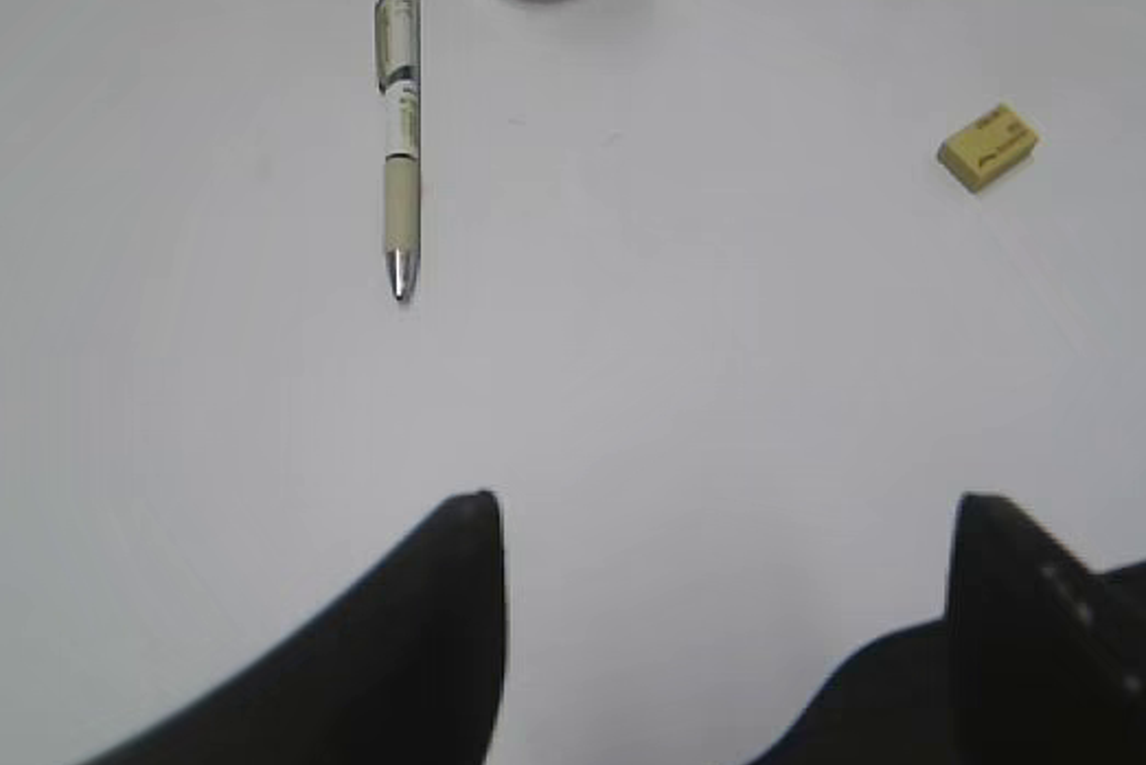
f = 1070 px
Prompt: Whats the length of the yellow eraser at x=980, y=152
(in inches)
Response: 1.3 inches

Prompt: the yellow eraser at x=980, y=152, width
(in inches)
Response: 0.9 inches

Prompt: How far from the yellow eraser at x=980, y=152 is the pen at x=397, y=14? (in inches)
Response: 9.0 inches

